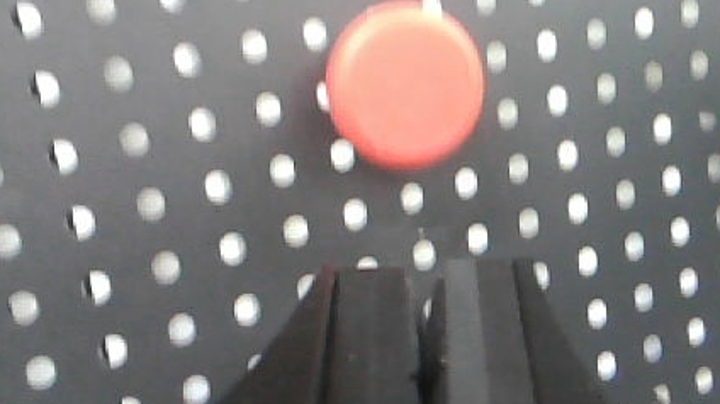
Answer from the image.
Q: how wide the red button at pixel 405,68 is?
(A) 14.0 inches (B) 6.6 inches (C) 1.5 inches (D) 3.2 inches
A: C
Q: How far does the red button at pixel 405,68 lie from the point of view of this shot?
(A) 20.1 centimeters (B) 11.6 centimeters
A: A
